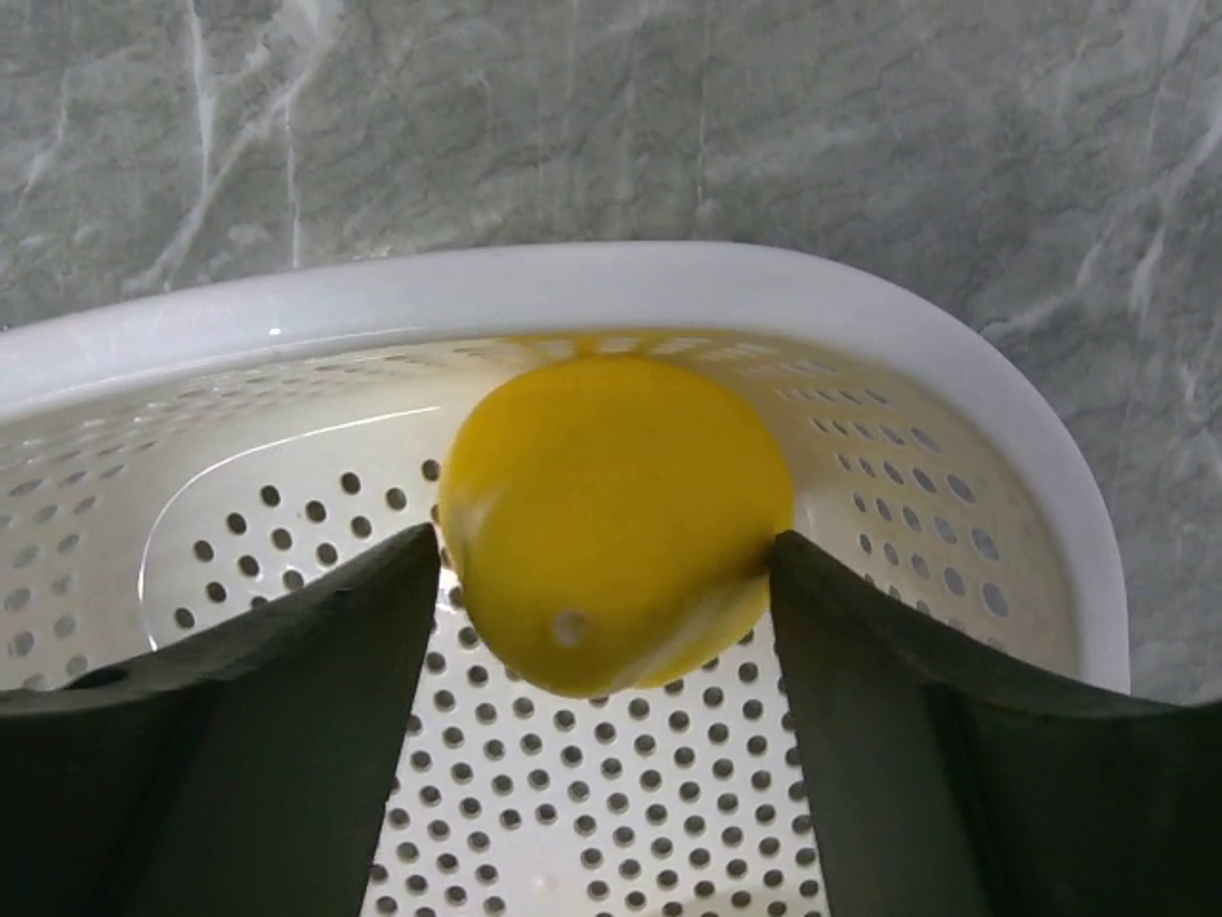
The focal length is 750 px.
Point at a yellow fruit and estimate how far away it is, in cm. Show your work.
Position in the image: (617, 501)
Endpoints: (457, 572), (786, 465)
Size in the image = √((786 − 457)² + (572 − 465)²) = 346 px
Real size ≈ 6.9 cm
Depth = focal length × real size / size in the image = 750 × 6.9 / 346 = 15.0 cm
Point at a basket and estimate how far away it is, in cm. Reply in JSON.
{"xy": [210, 444], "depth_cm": 18.4}
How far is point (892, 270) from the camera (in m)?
0.190
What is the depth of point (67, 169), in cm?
17.7
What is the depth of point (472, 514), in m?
0.140
